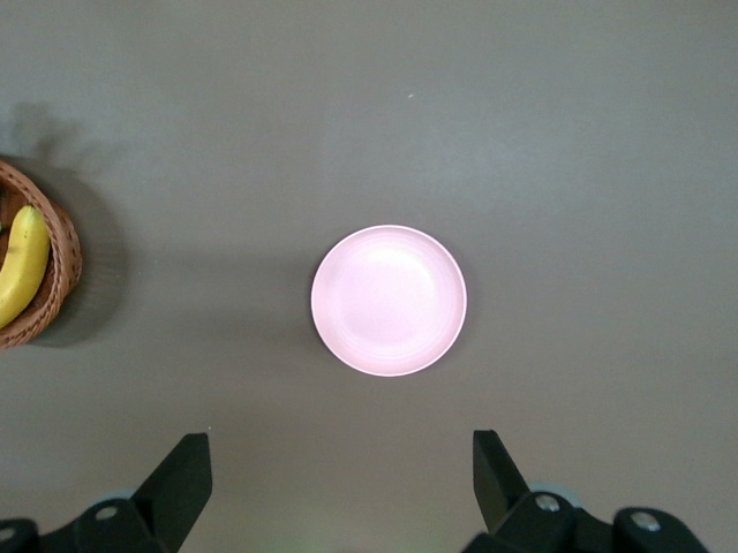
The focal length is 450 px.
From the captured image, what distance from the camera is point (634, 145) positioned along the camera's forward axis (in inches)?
21.32

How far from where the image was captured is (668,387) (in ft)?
1.933

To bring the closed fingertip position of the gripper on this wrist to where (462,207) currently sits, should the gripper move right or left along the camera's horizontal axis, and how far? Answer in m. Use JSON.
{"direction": "right", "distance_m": 0.126}

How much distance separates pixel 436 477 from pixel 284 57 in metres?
0.593

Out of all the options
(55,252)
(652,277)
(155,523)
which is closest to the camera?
(155,523)

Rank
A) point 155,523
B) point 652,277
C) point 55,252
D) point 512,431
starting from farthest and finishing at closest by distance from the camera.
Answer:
point 512,431
point 652,277
point 55,252
point 155,523

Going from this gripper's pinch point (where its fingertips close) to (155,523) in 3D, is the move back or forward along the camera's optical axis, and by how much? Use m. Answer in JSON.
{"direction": "back", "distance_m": 0.050}

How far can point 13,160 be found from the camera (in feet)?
1.905

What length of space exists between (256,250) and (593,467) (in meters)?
0.547

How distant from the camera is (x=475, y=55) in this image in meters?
0.534

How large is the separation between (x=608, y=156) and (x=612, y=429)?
0.363 metres

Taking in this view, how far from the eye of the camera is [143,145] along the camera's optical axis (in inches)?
22.46

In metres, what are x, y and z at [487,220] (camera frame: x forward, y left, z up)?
(0.565, -0.146, 0.073)

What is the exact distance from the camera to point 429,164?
55.7 centimetres

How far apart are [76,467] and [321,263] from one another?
47.8cm

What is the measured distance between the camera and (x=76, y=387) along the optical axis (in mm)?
630

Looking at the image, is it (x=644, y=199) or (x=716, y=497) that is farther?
(x=716, y=497)

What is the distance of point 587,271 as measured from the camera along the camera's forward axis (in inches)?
22.42

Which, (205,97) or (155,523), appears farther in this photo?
(205,97)

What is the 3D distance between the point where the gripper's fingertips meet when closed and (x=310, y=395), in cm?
46.9

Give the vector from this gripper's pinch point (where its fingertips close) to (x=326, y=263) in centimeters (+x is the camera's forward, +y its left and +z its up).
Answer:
(40.2, 4.6, 7.9)

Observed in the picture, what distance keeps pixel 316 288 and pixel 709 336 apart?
1.689 ft

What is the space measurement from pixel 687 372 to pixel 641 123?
329 mm

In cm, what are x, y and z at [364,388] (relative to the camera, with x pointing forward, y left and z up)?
(61.0, 0.9, -15.1)

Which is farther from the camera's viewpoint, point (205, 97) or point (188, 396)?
point (188, 396)

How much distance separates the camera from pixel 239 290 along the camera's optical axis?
596 mm

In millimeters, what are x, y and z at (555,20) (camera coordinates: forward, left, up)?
(523, -217, 306)
